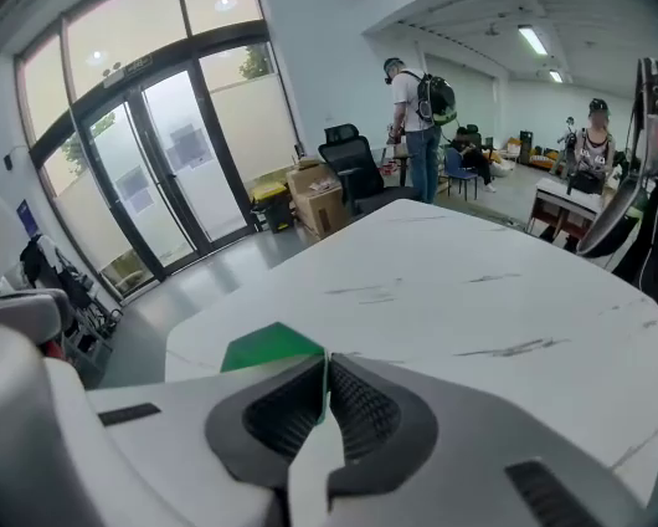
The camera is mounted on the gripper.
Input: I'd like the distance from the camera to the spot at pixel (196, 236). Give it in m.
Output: About 2.241 m.
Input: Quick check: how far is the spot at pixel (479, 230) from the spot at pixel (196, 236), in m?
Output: About 2.871 m.
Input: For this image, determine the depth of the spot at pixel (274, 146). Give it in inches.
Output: About 86.4 in.
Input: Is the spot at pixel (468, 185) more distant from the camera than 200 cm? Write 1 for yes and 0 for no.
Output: 1
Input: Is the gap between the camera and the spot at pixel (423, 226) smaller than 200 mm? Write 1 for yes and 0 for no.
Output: 0
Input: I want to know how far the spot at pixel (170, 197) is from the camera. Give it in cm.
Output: About 187.9 cm.
